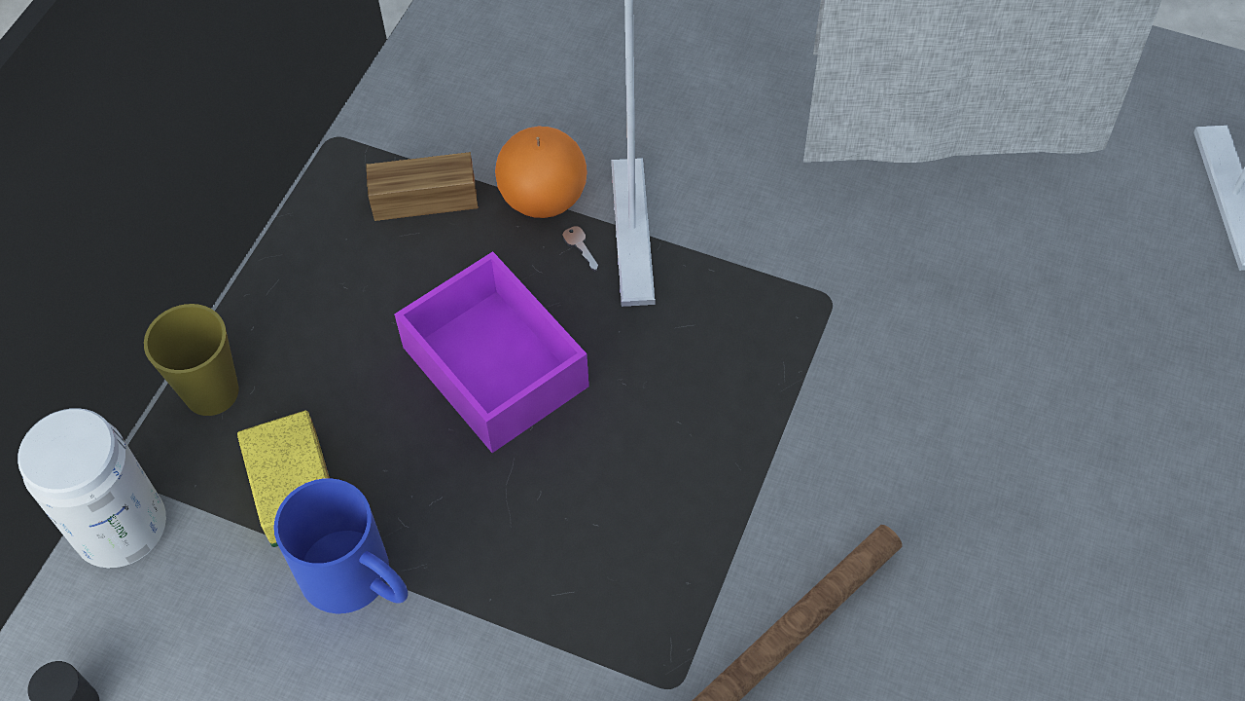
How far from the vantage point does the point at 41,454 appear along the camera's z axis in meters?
1.12

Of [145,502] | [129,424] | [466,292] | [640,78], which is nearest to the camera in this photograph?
[145,502]

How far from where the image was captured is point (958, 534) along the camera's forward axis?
123.0 cm

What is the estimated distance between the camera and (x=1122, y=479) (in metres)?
1.25

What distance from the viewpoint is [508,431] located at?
4.153ft

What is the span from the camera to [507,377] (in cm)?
130.9

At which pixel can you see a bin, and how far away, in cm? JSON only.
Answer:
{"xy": [493, 350], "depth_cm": 132.4}

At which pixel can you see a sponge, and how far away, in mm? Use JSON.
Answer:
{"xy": [280, 462], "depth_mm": 1227}

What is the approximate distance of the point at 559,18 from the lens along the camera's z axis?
1.53 m

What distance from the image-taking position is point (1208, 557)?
3.990 feet

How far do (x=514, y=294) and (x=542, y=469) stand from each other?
159 mm

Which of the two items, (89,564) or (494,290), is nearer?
(89,564)

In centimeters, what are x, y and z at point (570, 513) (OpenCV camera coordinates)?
(-4.3, 13.4, 124.4)

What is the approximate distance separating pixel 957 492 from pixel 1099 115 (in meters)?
0.34

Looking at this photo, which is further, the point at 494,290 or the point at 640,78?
the point at 640,78

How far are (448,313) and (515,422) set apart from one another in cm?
13.1

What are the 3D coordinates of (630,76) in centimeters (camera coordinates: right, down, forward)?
(0.7, -21.8, 120.3)

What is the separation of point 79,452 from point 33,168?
41.1cm

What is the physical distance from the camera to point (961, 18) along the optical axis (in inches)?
45.68
